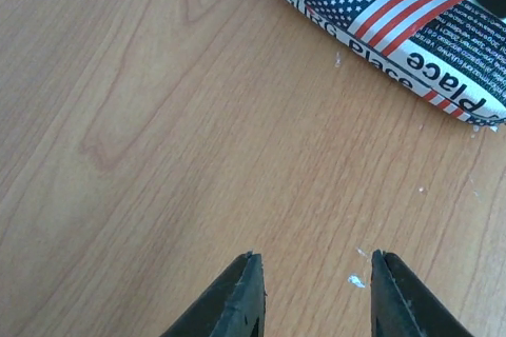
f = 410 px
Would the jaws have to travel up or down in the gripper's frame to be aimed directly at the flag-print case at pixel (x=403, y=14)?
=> Move the gripper up.
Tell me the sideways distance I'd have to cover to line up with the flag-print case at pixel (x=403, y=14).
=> Approximately 0.040 m right.
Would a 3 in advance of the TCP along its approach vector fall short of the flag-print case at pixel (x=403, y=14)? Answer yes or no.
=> Yes.
